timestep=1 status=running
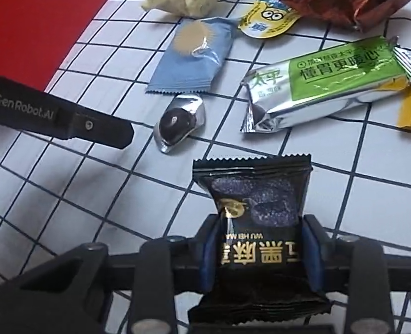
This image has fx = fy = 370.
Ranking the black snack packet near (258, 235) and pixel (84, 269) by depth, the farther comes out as the black snack packet near (258, 235).
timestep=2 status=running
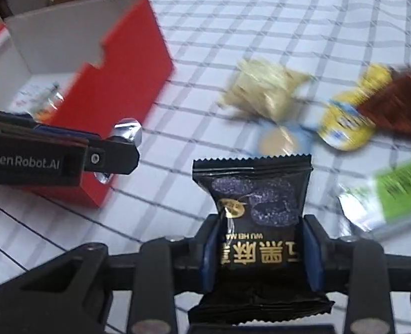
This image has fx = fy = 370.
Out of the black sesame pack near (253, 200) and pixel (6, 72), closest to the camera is the black sesame pack near (253, 200).
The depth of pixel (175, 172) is 35 cm.
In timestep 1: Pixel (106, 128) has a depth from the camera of 19 cm.
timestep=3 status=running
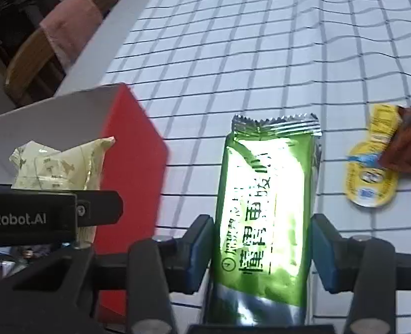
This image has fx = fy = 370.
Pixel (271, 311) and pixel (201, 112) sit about 36 cm from each other.
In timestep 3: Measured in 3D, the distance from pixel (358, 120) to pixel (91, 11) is 77 cm.
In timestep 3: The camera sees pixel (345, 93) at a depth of 39 cm.
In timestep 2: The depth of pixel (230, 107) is 38 cm.
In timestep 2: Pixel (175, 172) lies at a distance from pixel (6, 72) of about 35 cm.
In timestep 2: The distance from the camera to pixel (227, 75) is 42 cm.
